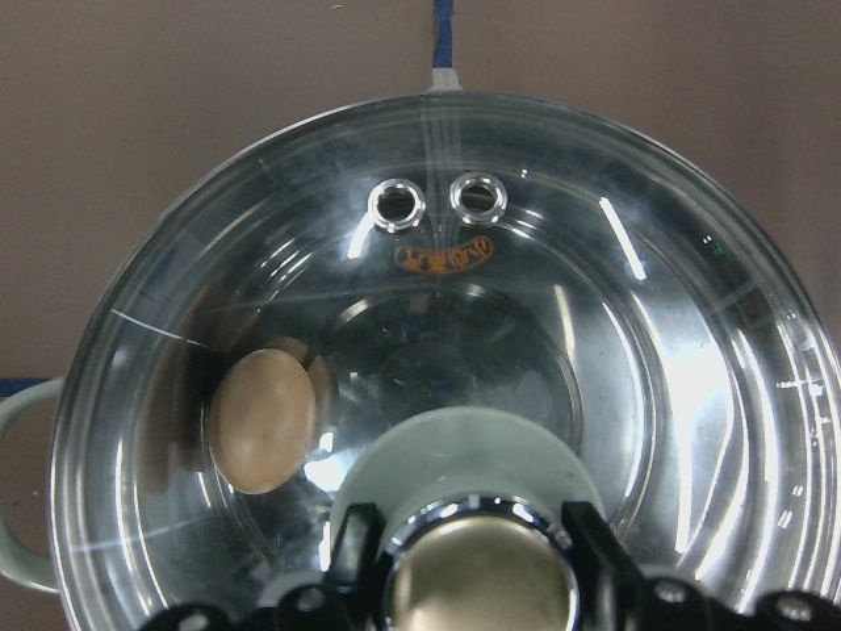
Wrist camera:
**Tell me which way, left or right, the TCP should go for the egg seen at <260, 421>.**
Left.

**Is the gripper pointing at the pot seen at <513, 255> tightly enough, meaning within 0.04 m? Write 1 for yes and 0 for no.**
0

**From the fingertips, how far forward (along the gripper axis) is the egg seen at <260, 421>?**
3.1 in.

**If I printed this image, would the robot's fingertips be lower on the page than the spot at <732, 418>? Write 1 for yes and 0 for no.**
1.

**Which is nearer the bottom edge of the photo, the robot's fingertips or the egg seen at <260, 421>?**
The robot's fingertips.

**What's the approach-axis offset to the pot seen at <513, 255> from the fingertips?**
4.1 in.

